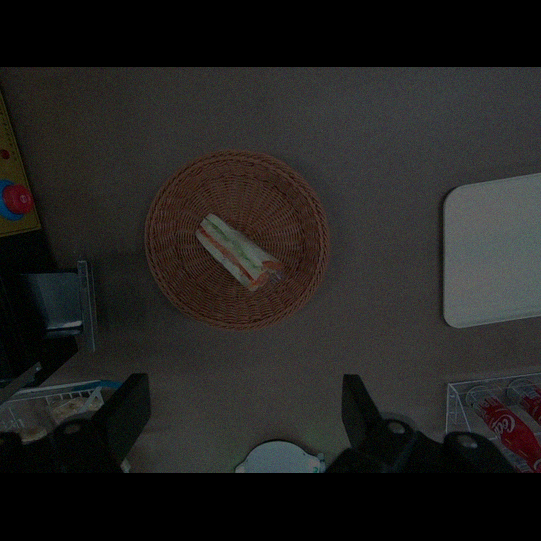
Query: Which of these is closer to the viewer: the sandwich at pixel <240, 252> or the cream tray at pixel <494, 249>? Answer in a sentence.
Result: For the sandwich at pixel <240, 252> versus the cream tray at pixel <494, 249>, closer to the camera is the sandwich.
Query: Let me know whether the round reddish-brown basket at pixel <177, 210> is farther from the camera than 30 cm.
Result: Yes
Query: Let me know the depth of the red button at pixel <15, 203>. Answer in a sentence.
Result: The camera is separated from the red button at pixel <15, 203> by 46.8 cm.
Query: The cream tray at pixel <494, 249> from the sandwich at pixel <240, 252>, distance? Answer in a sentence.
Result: The direct distance between the cream tray at pixel <494, 249> and the sandwich at pixel <240, 252> works out to 45.5 cm.
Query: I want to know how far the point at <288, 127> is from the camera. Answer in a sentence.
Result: Measured from the camera, the point at <288, 127> is 51.6 cm away.
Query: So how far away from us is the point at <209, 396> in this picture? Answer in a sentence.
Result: In camera coordinates, the point at <209, 396> has a depth of 67.4 cm.
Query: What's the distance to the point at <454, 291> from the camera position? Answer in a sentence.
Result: The point at <454, 291> has a depth from the camera of 60.2 cm.
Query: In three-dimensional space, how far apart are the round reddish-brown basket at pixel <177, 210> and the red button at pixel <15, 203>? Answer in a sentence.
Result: A straight line from the round reddish-brown basket at pixel <177, 210> to the red button at pixel <15, 203> would be 22.5 cm long.
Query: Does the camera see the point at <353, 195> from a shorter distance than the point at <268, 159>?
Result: No
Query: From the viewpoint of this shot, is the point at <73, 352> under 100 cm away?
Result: Yes
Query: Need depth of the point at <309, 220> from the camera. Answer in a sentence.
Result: From the viewpoint of this photo, the point at <309, 220> is 52.7 cm away.
